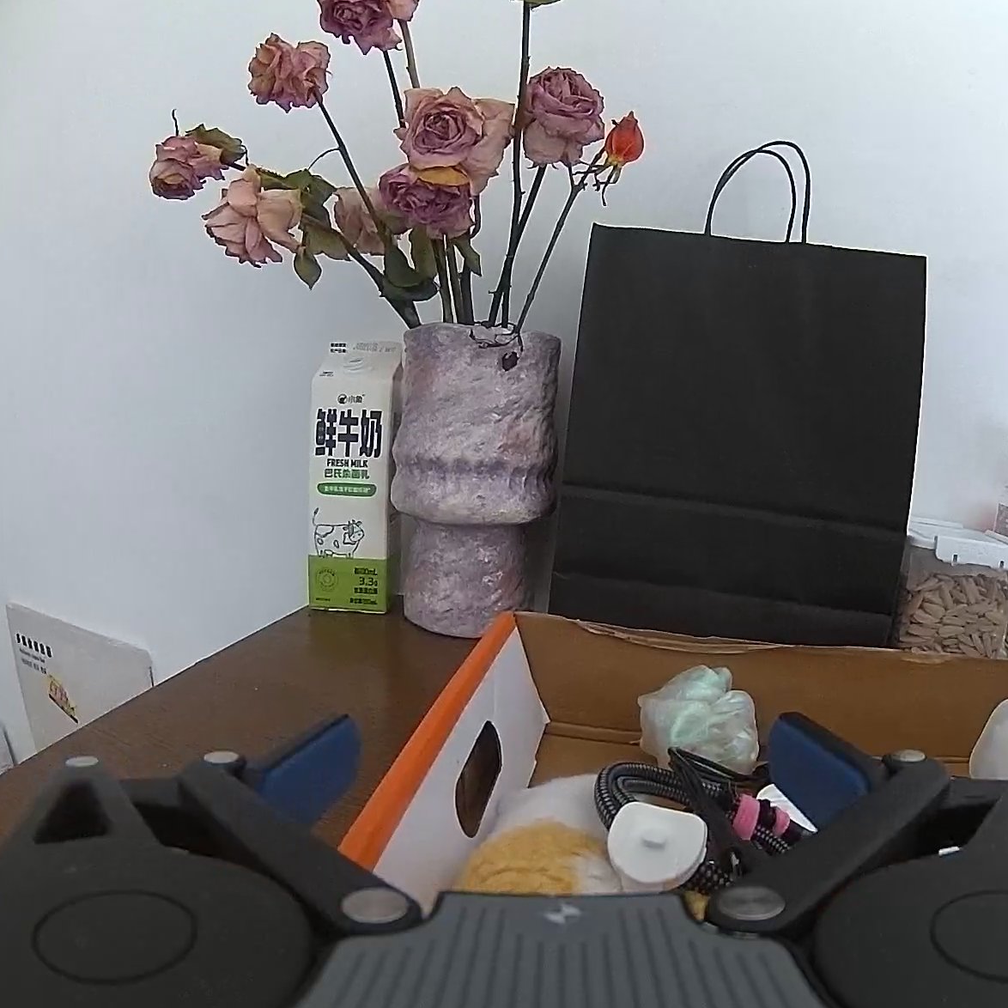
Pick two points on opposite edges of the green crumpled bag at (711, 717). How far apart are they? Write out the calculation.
Real span ≈ 5.8 cm
Edges: (639, 710), (756, 722)
Span in pixels = √((756 − 639)² + (722 − 710)²) = 118 px
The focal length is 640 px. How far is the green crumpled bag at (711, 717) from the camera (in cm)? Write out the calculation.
Depth = focal length × real span ÷ span in pixels = 640 × 5.8 ÷ 118 = 31.5 cm
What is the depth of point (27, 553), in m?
0.773
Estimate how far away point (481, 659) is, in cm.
28.1
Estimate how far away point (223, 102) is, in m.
0.559
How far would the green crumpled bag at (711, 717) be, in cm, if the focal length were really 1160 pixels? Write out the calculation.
Depth = focal length × real span ÷ span in pixels = 1160 × 5.8 ÷ 118 = 57.0 cm
